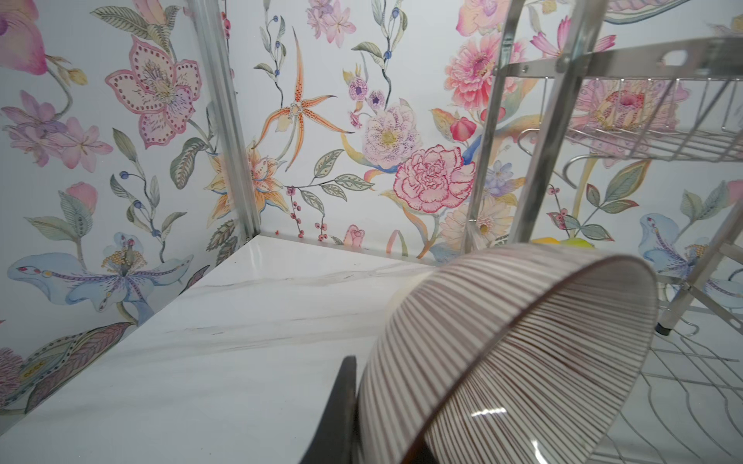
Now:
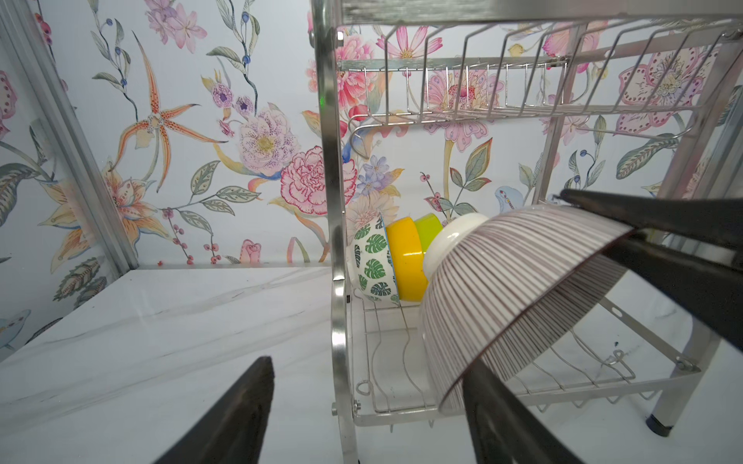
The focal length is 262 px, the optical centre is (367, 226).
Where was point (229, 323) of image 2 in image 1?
[345, 303]
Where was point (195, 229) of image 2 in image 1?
[310, 208]
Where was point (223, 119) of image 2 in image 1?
[354, 111]
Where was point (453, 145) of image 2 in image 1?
[598, 159]
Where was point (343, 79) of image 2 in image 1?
[483, 78]
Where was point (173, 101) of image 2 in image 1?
[314, 91]
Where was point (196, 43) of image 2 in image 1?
[345, 38]
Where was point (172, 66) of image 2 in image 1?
[319, 59]
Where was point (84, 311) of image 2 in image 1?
[228, 265]
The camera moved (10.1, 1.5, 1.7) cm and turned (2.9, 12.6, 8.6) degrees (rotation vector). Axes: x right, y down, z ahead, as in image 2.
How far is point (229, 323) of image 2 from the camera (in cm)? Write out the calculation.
Match in image 1: (345, 303)
Lens distortion: small
Corrected for the turn = (345, 303) rotated by (-2.9, -12.6, -8.6) degrees = (298, 328)
Shift in x = 298 - 229 = 69 px
Pixels from centre = 298 - 367 = -69 px
Depth = (focal length · move right - pixels from centre · move ahead) / shift = (262 · 10.1 - (-69) · 1.7) / 69 = (2646.2 - (-117.3)) / 69 = 2763.5 / 69 = 40.1 cm
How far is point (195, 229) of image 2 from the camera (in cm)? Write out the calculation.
Match in image 1: (310, 208)
Lens distortion: small
Corrected for the turn = (310, 208) rotated by (-2.9, -12.6, -8.6) degrees = (245, 234)
Shift in x = 245 - 195 = 50 px
Pixels from centre = 245 - 367 = -122 px
Depth = (focal length · move right - pixels from centre · move ahead) / shift = (262 · 10.1 - (-122) · 1.7) / 50 = (2646.2 - (-207.4)) / 50 = 2853.6 / 50 = 57.1 cm
